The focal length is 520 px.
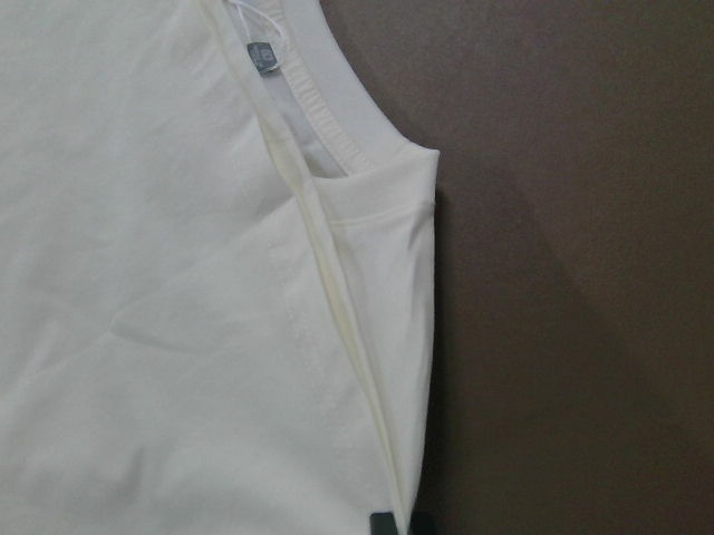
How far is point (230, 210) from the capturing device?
9.41 inches

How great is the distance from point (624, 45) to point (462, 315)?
12.8 centimetres

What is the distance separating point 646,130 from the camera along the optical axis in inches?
8.06

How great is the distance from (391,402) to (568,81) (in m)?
0.15

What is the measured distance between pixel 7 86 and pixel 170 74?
0.10 meters

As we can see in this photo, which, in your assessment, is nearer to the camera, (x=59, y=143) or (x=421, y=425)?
(x=421, y=425)

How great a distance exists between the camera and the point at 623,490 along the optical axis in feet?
0.64

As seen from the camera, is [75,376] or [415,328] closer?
[415,328]

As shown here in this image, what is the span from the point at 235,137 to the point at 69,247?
0.340 feet

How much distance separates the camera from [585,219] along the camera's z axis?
0.680ft

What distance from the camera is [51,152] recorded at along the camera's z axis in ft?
0.87

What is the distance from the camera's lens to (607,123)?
0.21m

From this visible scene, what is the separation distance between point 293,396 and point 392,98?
0.14 metres

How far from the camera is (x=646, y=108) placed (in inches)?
8.08

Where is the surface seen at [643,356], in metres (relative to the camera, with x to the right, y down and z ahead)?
(0.110, 0.035, 0.199)

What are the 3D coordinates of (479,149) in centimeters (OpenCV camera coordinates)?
(5.1, -4.9, 21.8)

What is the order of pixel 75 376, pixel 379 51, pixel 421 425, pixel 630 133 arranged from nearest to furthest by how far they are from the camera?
pixel 421 425
pixel 630 133
pixel 379 51
pixel 75 376

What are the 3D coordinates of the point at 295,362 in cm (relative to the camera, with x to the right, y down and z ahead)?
(-2.8, 4.3, 22.8)

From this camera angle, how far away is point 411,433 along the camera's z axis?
184 millimetres

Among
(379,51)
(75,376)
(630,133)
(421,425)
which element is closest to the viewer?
(421,425)

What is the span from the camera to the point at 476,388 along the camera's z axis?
211mm

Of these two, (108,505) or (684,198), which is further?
(108,505)

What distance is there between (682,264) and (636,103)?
67 mm
